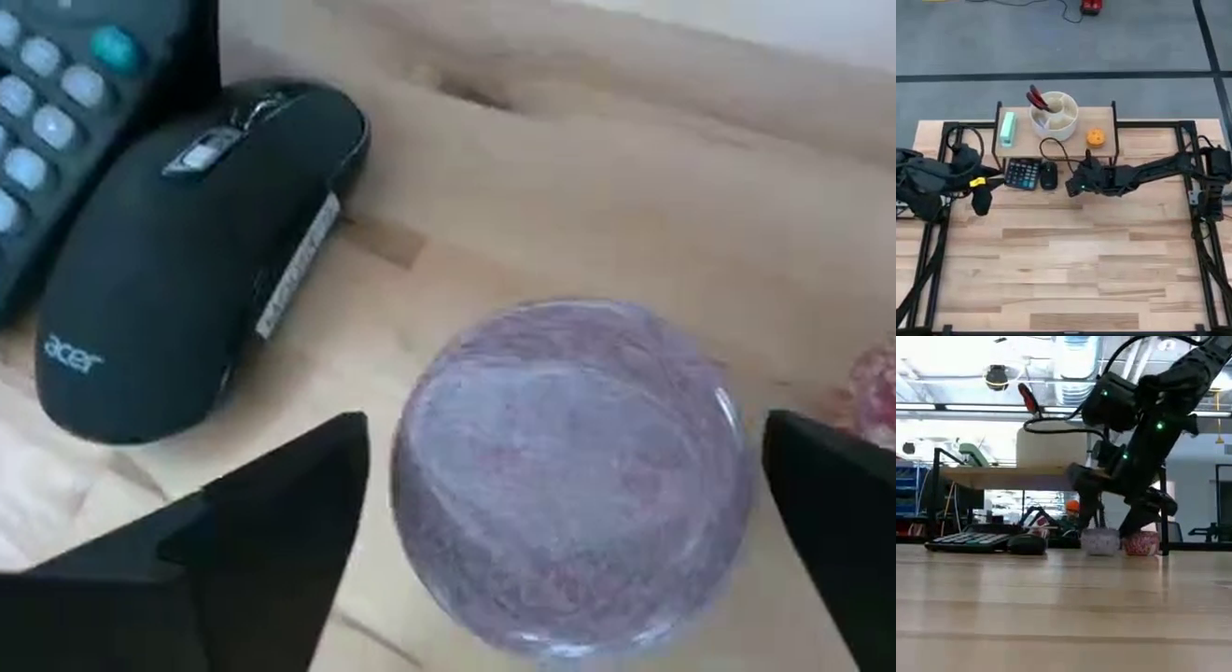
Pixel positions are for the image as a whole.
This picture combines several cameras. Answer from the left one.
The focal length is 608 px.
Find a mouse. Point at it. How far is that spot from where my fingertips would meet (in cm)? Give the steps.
Where the fingertips would meet: at (574, 441), depth: about 10.9 cm
Mouse: at (185, 243), depth: about 15.1 cm
Ahead = object depth - fingertip depth = 15.1 - 10.9 = 4.2 cm
Right of the fingertips: about -9.3 cm
Down from the fingertips: about -4.2 cm
Straight-line distance = sqrt(ahead^2 + right^2 + down^2) = sqrt(4.2^2 + (-9.3)^2 + (-4.2)^2) = 11.0 cm
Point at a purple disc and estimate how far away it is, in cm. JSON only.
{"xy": [566, 465], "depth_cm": 9.7}
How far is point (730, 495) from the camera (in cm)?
9.6
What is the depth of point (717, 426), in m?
0.098
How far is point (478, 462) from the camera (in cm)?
9.9
